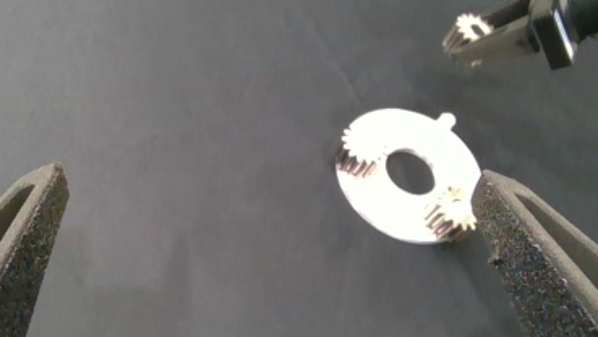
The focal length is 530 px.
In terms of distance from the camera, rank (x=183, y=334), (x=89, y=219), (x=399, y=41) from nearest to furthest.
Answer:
(x=183, y=334), (x=89, y=219), (x=399, y=41)

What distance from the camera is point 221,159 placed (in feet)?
1.503

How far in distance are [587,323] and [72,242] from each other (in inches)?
14.41

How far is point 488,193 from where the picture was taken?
5.07 inches

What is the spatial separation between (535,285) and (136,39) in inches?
18.59

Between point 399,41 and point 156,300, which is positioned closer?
point 156,300

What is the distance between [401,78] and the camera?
571 mm

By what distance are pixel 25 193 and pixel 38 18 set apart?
0.456 meters

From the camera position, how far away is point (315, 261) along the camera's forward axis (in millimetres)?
430

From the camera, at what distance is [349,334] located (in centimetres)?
40.5

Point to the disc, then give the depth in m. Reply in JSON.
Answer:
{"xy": [389, 209], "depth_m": 0.472}

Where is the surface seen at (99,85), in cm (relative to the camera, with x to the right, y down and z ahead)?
(-18.2, -7.7, 46.6)

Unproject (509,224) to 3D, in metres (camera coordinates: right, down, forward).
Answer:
(0.044, 0.012, 0.118)

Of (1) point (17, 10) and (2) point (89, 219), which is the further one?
(1) point (17, 10)

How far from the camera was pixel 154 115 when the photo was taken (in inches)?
18.25

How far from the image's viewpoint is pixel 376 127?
0.518 metres

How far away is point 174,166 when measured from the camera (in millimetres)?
441

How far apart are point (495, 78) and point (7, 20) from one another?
0.507m
